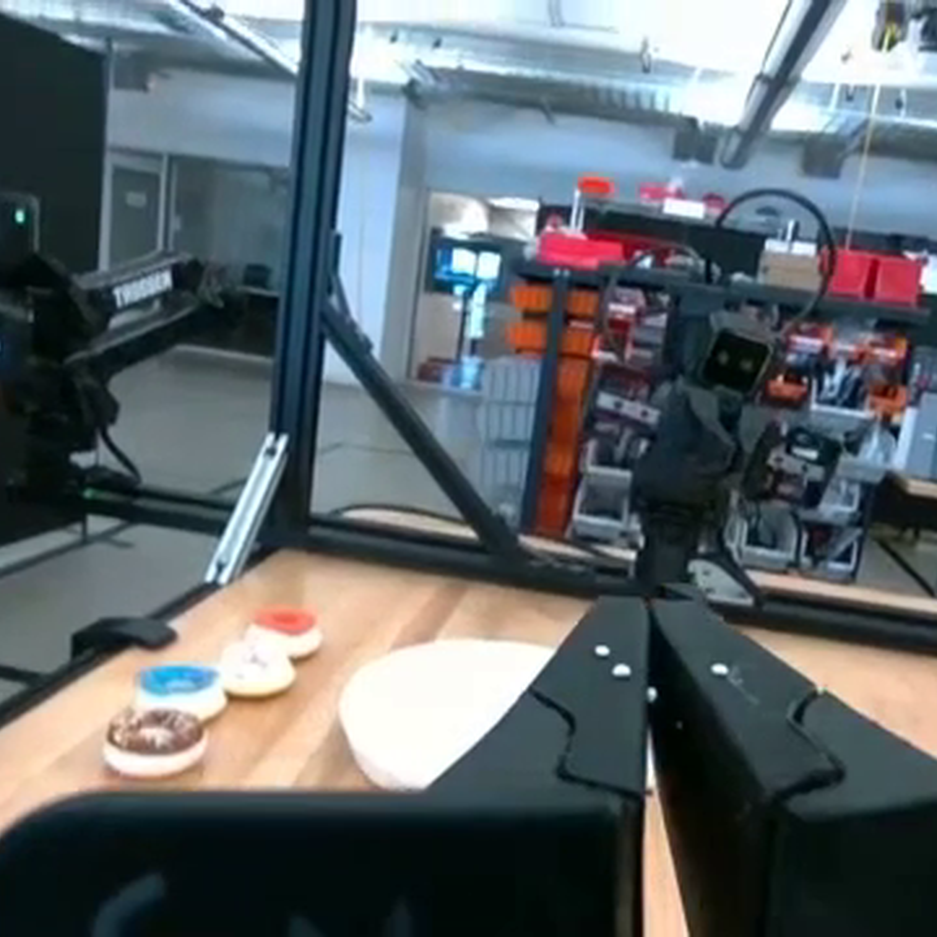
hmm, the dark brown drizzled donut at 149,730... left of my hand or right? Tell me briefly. Left, no doubt.
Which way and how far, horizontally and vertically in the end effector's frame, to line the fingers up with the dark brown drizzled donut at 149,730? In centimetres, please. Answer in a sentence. Move the gripper 22.5 centimeters left and 22.0 centimeters down.
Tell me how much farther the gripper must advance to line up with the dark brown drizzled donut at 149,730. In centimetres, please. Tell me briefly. Around 26.3 centimeters to go.
